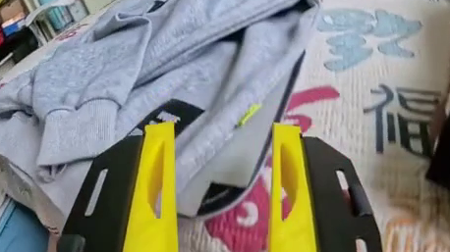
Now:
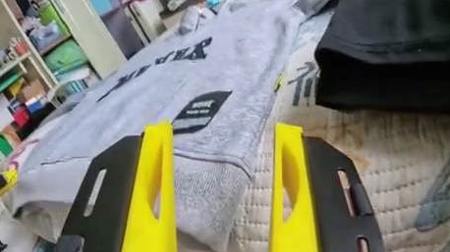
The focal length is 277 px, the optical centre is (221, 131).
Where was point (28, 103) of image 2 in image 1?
[5, 25]
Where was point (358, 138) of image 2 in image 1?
[447, 228]
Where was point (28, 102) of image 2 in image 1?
[4, 24]
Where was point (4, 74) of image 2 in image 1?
out of view
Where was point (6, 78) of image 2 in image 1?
out of view
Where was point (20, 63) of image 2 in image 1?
out of view
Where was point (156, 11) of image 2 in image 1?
out of view
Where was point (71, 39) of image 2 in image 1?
out of view
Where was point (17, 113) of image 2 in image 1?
out of view
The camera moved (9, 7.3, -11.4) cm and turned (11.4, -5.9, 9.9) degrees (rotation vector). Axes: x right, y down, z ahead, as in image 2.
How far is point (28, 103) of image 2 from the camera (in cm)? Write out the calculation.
Same point in image 1: (5, 25)
Lens distortion: too large to triangulate
Estimated depth: about 279.8 cm
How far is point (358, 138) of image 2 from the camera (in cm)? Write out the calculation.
Same point in image 1: (447, 228)
Lens distortion: too large to triangulate
Estimated depth: about 26.1 cm
